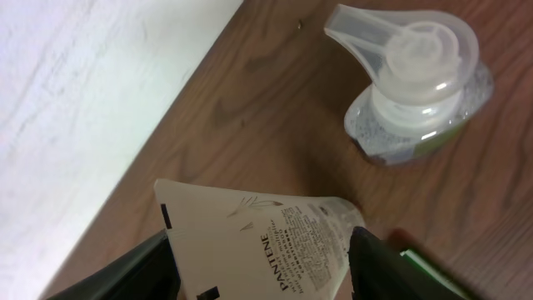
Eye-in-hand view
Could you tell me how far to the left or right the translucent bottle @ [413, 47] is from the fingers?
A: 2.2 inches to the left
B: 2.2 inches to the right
B: 2.2 inches to the right
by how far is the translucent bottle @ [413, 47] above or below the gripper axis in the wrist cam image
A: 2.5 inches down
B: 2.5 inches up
B: 2.5 inches up
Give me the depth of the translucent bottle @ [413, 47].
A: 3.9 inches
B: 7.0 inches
A: 3.9 inches
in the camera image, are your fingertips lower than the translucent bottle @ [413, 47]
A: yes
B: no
A: yes
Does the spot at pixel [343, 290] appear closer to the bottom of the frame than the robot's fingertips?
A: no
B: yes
B: yes
